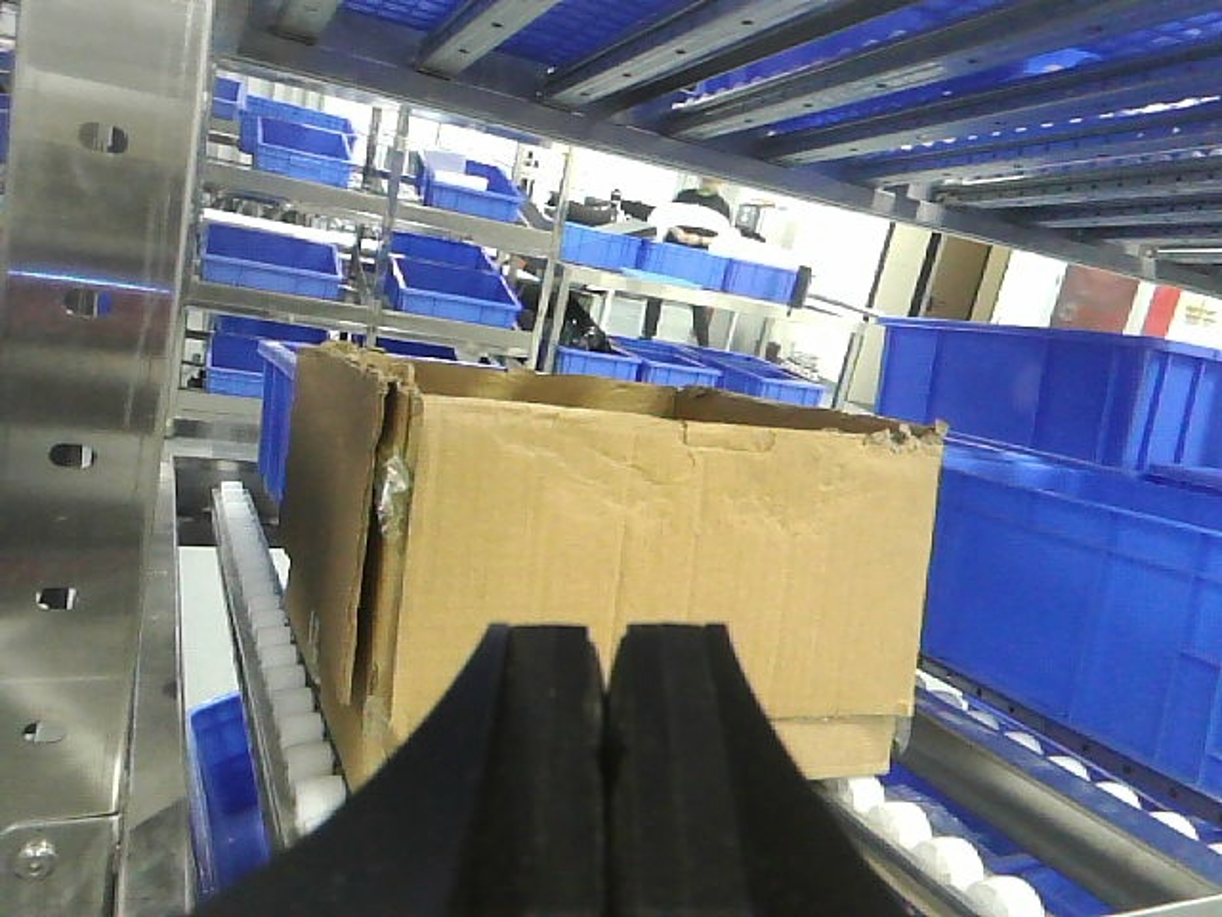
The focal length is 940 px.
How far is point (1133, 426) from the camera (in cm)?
99.1
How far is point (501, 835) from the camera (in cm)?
7.7
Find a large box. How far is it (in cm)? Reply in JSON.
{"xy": [650, 518], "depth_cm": 47.0}
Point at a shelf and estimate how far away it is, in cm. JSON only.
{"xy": [1098, 747], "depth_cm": 67.4}
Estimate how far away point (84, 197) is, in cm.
26.8
